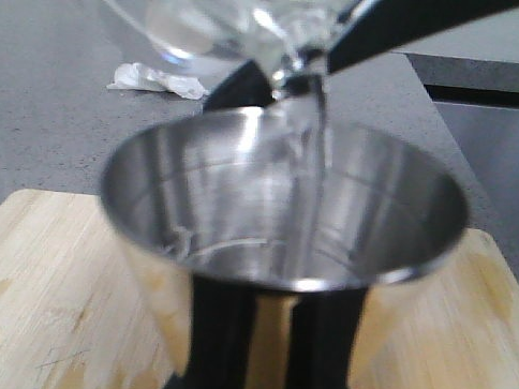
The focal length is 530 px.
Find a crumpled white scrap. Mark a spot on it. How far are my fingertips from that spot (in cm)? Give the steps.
Where the fingertips would meet: pixel (253, 385), depth ≈ 11.6 cm
Crumpled white scrap: pixel (153, 78), depth ≈ 49.2 cm
Forward = object depth - fingertip depth = 49.2 - 11.6 = 37.6 cm
Right of the fingertips ≈ -9.4 cm
Down from the fingertips ≈ -17.9 cm
Straight-line distance = √(forward² + right² + down²) = √(37.6² + (-9.4)² + (-17.9)²) = 42.7 cm
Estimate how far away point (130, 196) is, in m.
0.075
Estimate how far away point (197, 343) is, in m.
0.062
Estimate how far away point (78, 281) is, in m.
0.245
